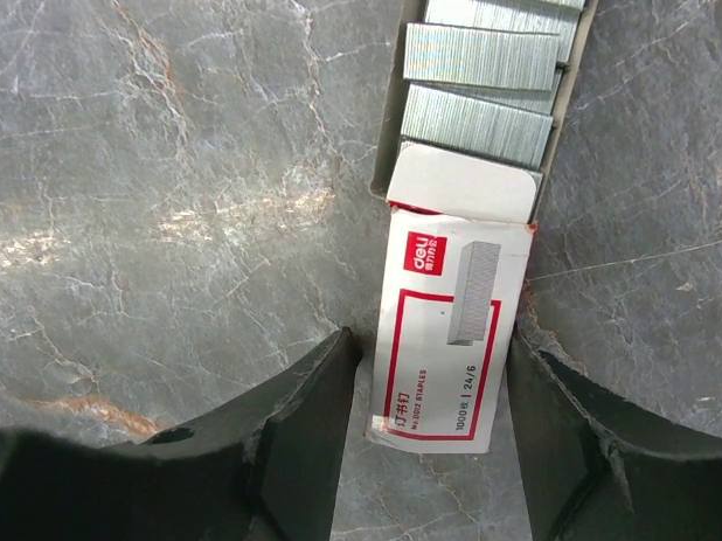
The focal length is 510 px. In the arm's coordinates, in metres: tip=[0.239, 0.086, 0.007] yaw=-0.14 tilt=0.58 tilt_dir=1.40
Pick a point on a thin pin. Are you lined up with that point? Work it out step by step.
Thin pin: at (497, 131)
Going straight down, the gripper lands at: (429, 338)
Error right in the image ≈ 0.016 m
Error up in the image ≈ 0.059 m
Image right, in the arm's axes = (cos(yaw), sin(yaw)) = (cos(-0.14), sin(-0.14)) = (0.990, -0.140)
Image up, in the arm's axes = (-sin(yaw), cos(yaw)) = (0.140, 0.990)
Move = error right · image right + error up · image up = 0.016 · (0.990, -0.140) + 0.059 · (0.140, 0.990) = (0.024, 0.056) m
Goal = tip + move = (0.239, 0.086) + (0.024, 0.056) = (0.263, 0.142) m
Length of the move = √(0.024² + 0.056²) = 0.061 m
Lined up (within 0.02 m)? 0.061 ≥ 0.02, so no
